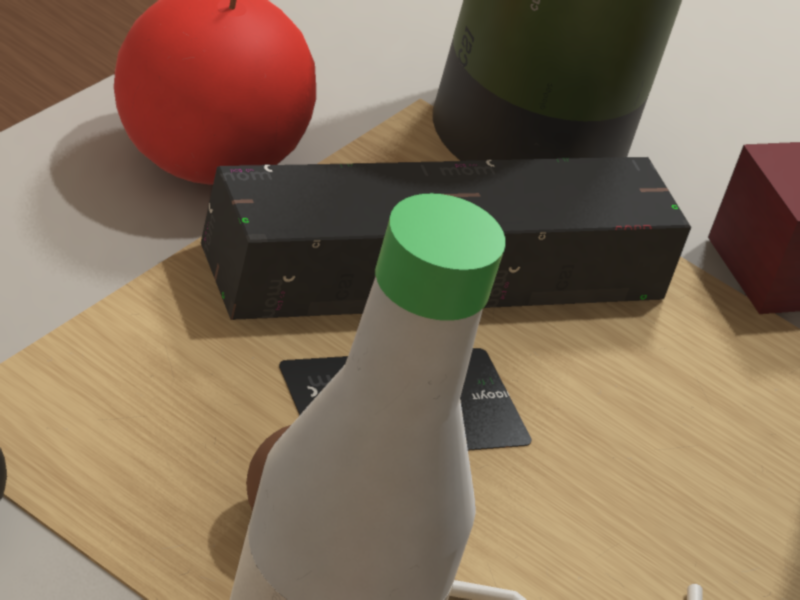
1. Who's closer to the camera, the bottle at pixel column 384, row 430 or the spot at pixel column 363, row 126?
the bottle at pixel column 384, row 430
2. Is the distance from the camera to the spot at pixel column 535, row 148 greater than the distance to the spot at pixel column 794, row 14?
no
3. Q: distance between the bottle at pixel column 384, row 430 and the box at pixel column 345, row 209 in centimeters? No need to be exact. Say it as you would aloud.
thirty centimetres
